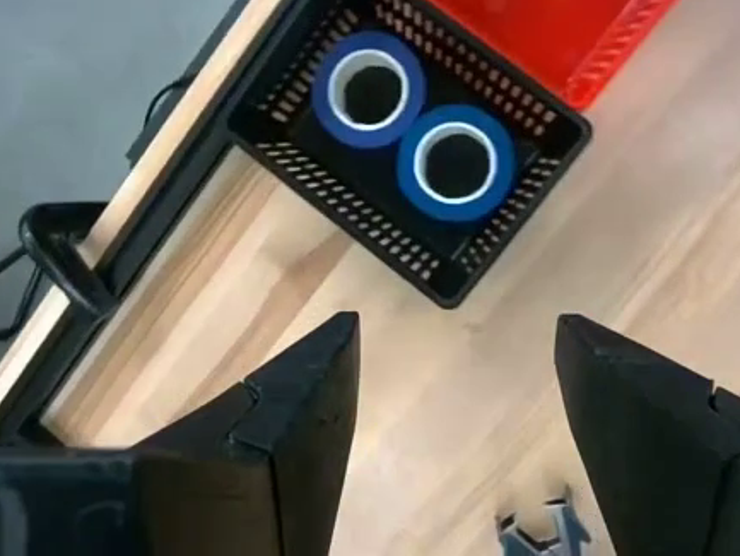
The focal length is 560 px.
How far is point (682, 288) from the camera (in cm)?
30.9
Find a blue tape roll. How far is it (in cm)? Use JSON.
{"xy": [368, 48], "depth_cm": 29.6}
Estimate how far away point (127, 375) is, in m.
0.360
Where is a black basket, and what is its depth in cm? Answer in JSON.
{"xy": [349, 0], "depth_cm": 29.7}
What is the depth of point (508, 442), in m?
0.328
